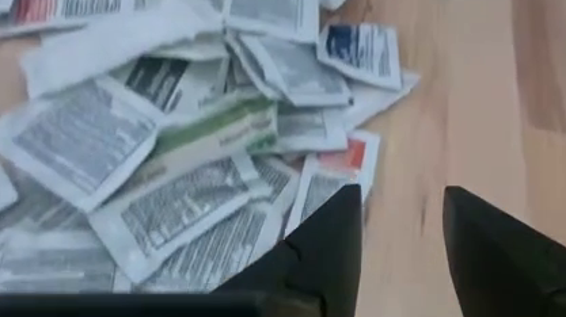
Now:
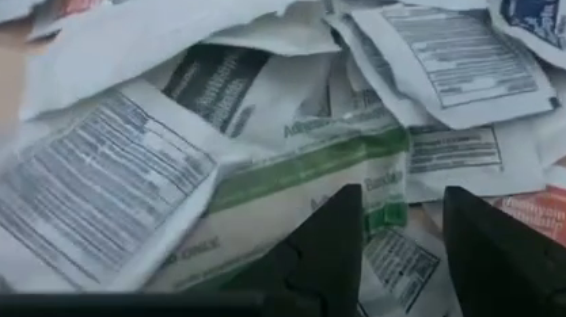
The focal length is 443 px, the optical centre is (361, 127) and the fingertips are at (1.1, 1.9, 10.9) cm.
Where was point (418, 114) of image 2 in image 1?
[277, 94]
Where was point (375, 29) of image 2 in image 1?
[254, 47]
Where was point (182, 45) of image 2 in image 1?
[132, 51]
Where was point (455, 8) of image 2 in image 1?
[301, 41]
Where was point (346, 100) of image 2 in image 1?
[236, 92]
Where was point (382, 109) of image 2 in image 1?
[256, 90]
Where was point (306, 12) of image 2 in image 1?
[209, 36]
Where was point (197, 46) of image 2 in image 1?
[144, 58]
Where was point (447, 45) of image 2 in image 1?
[294, 62]
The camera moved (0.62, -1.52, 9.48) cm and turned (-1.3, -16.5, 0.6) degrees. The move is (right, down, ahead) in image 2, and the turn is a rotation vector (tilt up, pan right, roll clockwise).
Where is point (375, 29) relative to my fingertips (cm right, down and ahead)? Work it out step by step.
Match in image 1: (254, 47)
Lens distortion: small, but there's too little parallax to triangulate reliably
Estimated depth: about 12.0 cm
Right of the camera = (x - centre x) * depth / focal length = (375 - 361) * 12.0 / 443 = 0.4 cm
Down from the camera = (y - centre y) * depth / focal length = (29 - 127) * 12.0 / 443 = -2.7 cm
From the fingertips = (right, down, depth) - fingertips = (0.4, -2.7, 12.0) - (1.1, 1.9, 10.9) = (-0.7, -4.6, 1.1) cm
Between the fingers? no
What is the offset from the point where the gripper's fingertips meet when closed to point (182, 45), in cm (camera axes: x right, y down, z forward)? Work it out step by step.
Match in image 1: (132, 51)
Lens distortion: small
Corrected for the turn = (132, 51) rotated by (1.3, 16.5, -0.6) degrees = (275, 50)
Shift in x = 275 - 182 = 93 px
Pixels from centre = 275 - 361 = -86 px
Depth = (focal length * move right - pixels from centre * move ahead) / shift = (443 * 0.62 - (-86) * 9.48) / 93 = (274.66 - (-815.28)) / 93 = 1089.94 / 93 = 11.7 cm
Right of the camera = (x - centre x) * depth / focal length = (182 - 361) * 11.7 / 443 = -4.7 cm
Down from the camera = (y - centre y) * depth / focal length = (45 - 127) * 11.7 / 443 = -2.2 cm
From the fingertips = (right, down, depth) - fingertips = (-4.7, -2.2, 11.7) - (1.1, 1.9, 10.9) = (-5.8, -4.1, 0.8) cm
Between the fingers? no
